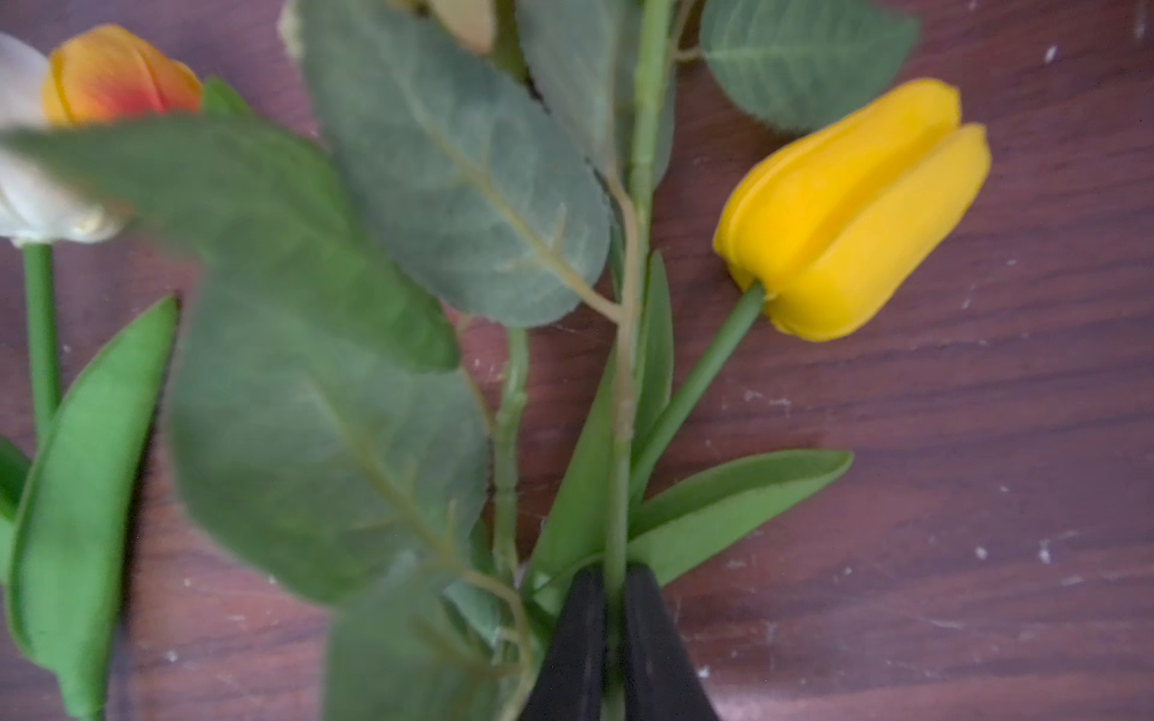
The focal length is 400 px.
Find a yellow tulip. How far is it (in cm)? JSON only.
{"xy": [847, 206], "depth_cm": 7.4}
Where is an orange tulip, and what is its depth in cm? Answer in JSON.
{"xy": [114, 79], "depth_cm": 9.9}
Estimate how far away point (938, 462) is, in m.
0.096
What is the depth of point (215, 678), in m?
0.122
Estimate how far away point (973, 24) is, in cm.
9.9
